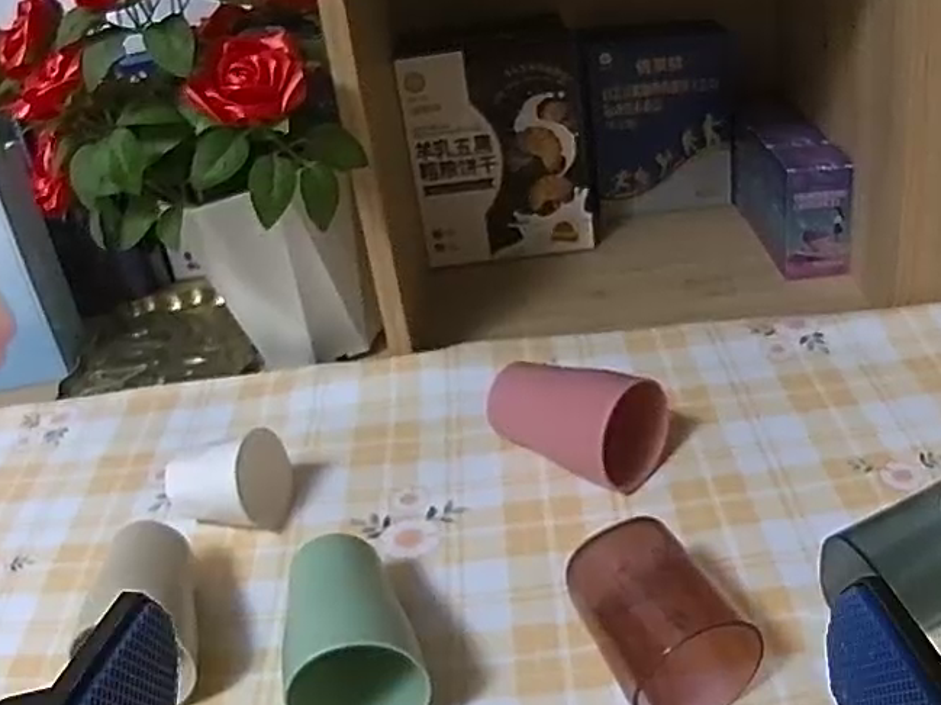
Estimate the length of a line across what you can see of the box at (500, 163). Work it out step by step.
Actual span ≈ 22.7 cm
Endpoints: (483, 31), (513, 255)
Span in the image = sqrt((513 - 483)^2 + (255 - 31)^2) = 226 px
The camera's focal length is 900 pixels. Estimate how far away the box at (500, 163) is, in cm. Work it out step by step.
Distance = focal length * actual span / span in the image = 900 * 22.7 / 226 = 90.4 cm
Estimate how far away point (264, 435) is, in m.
0.571
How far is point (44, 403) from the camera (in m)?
0.750
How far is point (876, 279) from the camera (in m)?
0.744
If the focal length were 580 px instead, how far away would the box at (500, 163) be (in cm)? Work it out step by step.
Distance = focal length * actual span / span in the image = 580 * 22.7 / 226 = 58.3 cm
